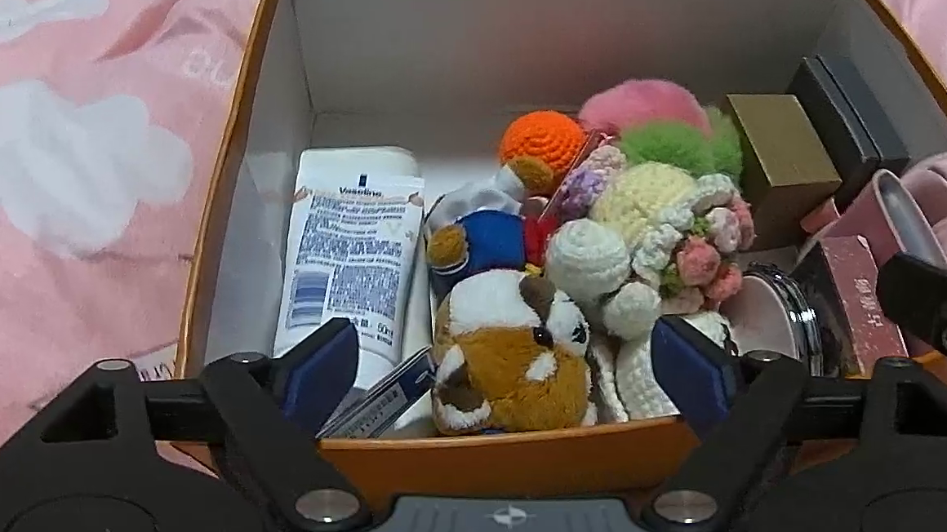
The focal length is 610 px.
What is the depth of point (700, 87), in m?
0.348
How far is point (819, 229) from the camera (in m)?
0.271
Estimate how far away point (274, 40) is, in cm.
23.5
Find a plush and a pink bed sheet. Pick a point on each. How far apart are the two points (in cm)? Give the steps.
Plush: pixel (512, 339), depth ≈ 19.4 cm
Pink bed sheet: pixel (36, 144), depth ≈ 20.2 cm
Gap across the image ≈ 21.5 cm
Depth gap = 20.2 − 19.4 = 0.8 cm
Distance = √(gap across the image² + depth gap²) = √(21.5² + 0.8²) = 21.5 cm
